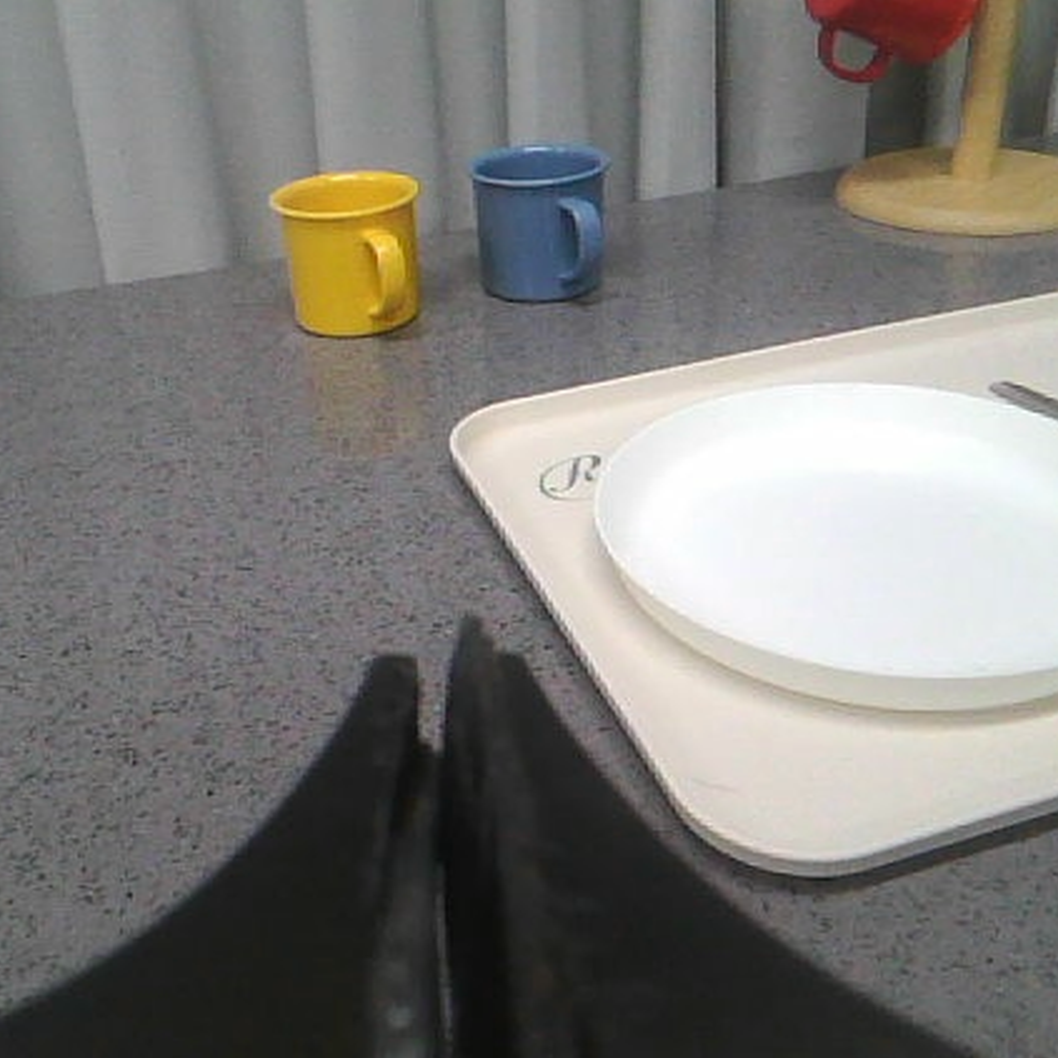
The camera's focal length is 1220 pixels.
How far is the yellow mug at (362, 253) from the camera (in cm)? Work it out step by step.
Real size ≈ 6.6 cm
Edges: (288, 253), (416, 253)
Size in pixels = 416 − 288 = 128 px
Depth = focal length × real size / size in pixels = 1220 × 6.6 / 128 = 62.9 cm
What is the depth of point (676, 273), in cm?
68.7
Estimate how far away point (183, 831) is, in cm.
32.9
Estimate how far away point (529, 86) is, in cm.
75.6
